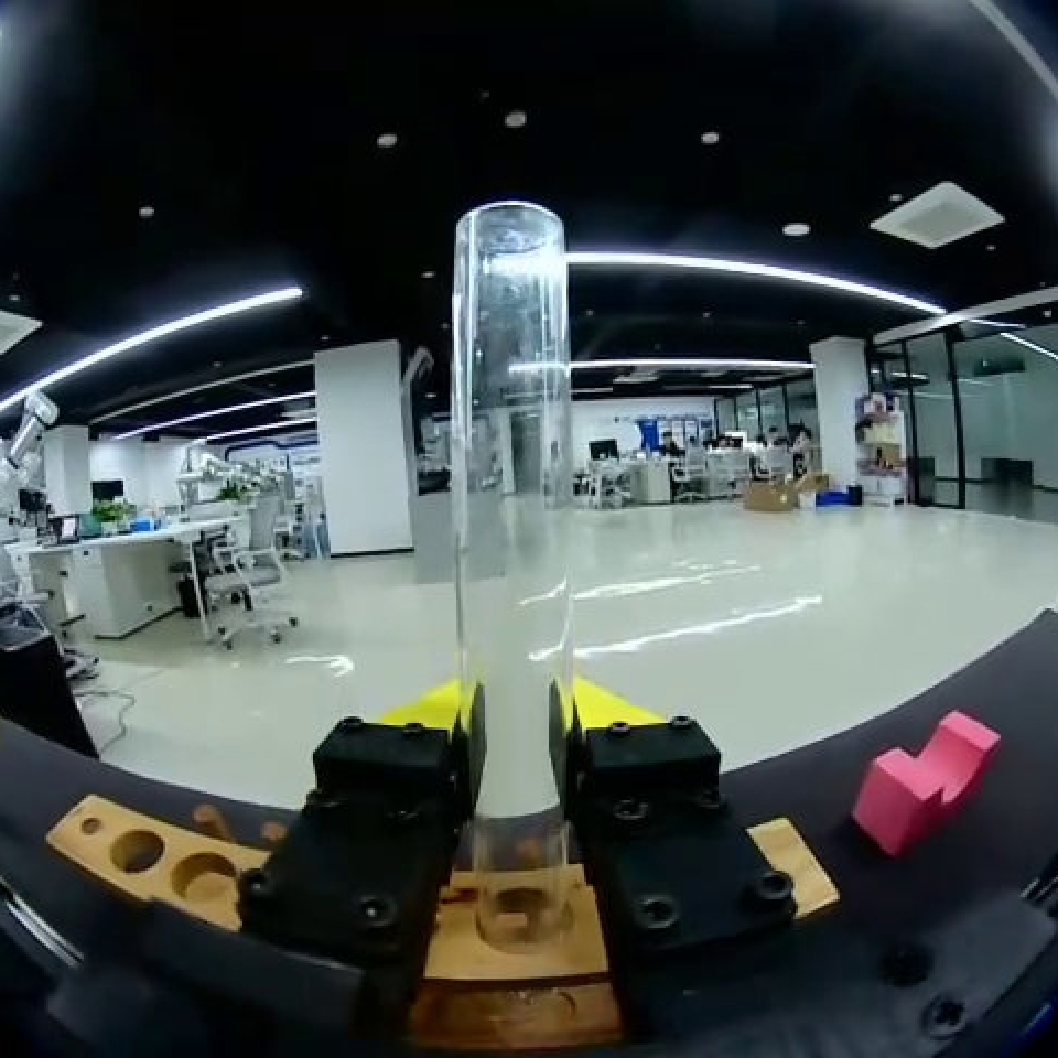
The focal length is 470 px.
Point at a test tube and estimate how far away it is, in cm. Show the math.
Location: (512, 494)
Endpoints: (457, 576), (567, 576)
Span in pixels = 567 - 457 = 110 px
Actual span ~ 2.2 cm
Distance = focal length * actual span / span in pixels = 470 * 2.2 / 110 = 9.4 cm
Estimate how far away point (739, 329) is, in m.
4.93
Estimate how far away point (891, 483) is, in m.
4.52
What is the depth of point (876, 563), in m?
2.95
